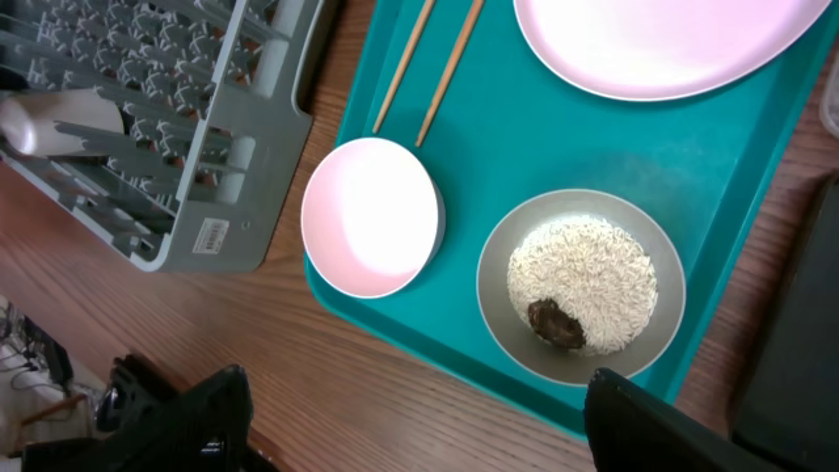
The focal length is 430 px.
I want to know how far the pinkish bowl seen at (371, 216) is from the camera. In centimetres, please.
35.8
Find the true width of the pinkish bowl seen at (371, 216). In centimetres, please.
11.6
